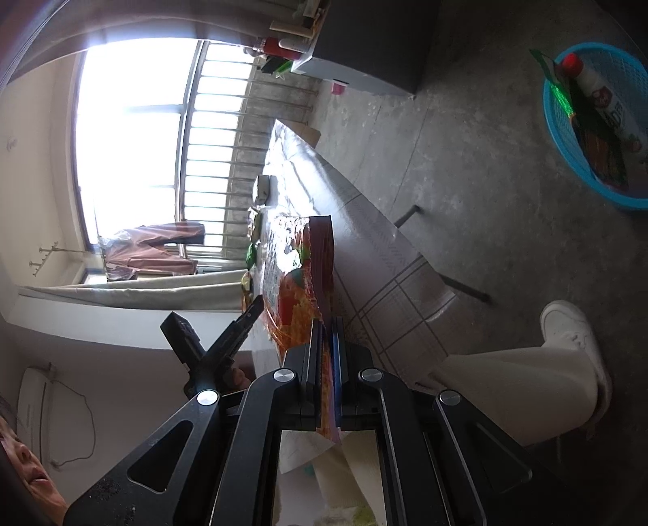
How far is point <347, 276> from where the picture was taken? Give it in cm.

17.9

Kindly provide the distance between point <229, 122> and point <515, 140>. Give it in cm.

197.2

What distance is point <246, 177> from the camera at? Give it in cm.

203.1

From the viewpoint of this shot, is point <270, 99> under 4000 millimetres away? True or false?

true

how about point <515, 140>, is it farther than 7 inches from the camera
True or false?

true

